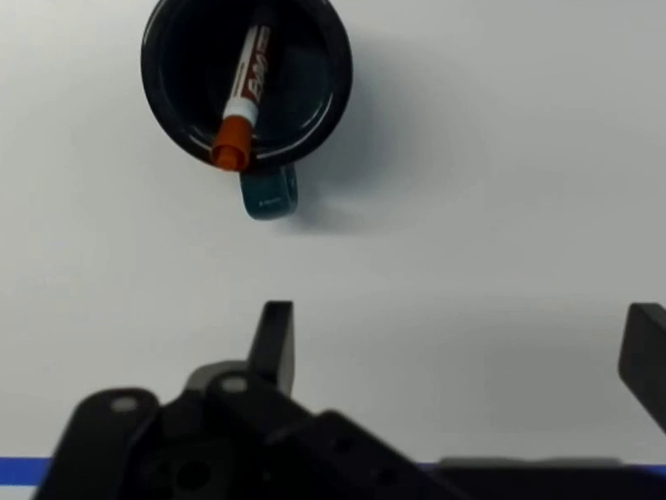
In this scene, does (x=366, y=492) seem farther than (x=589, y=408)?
No

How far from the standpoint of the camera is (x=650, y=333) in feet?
0.47

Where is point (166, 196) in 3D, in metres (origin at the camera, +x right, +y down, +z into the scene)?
(-0.110, -0.036, 0.407)

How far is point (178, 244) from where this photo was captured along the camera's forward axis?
1.359ft

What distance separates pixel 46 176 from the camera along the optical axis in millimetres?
405

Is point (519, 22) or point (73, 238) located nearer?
point (519, 22)

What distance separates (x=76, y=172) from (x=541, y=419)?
36.4 cm

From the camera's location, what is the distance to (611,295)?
0.42 m

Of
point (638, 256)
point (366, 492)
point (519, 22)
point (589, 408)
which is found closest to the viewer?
point (366, 492)

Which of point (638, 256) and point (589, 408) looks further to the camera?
point (589, 408)

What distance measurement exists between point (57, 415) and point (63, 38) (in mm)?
261

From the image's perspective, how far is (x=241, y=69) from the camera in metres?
0.32

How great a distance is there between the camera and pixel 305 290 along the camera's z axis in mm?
420

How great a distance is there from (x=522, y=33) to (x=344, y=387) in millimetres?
263

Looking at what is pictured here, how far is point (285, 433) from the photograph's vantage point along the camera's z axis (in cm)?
9.4

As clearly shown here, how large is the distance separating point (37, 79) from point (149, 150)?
0.08 metres

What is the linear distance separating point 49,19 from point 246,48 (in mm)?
143

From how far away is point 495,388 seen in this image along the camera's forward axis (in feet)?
1.43

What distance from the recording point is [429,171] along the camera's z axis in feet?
1.31

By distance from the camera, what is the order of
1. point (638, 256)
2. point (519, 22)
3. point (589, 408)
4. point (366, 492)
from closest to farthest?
point (366, 492)
point (519, 22)
point (638, 256)
point (589, 408)

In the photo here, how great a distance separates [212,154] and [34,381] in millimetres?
255

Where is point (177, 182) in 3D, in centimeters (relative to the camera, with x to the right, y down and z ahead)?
(-10.2, -4.4, 40.5)

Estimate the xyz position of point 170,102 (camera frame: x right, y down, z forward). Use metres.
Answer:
(-0.080, -0.072, 0.302)
